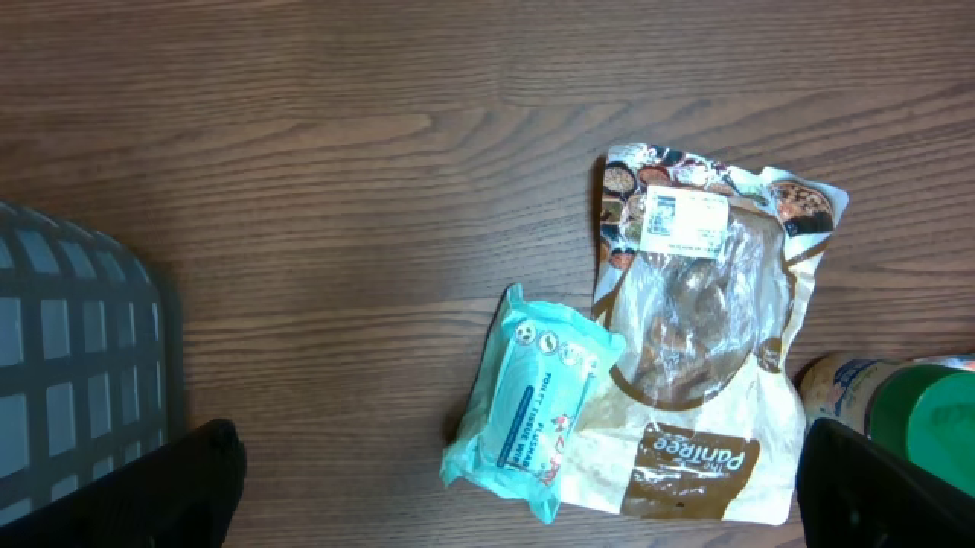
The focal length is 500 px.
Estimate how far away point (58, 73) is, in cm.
31.4
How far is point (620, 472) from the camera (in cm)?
29.5
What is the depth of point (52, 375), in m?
0.186
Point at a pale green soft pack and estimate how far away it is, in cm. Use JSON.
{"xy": [553, 352], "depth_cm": 29.2}
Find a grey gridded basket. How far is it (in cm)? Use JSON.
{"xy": [89, 312], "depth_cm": 21.0}
